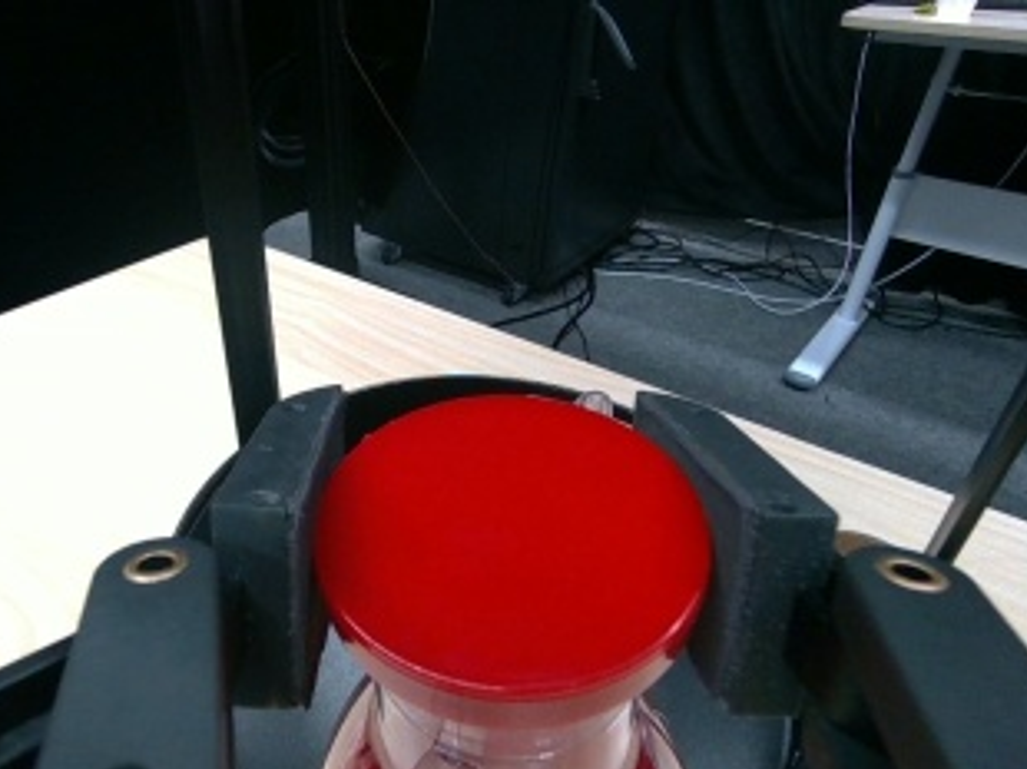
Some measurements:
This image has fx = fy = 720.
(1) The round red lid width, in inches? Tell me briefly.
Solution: About 1.6 in across.
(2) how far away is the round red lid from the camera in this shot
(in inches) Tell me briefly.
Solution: It's about 2.9 in away.
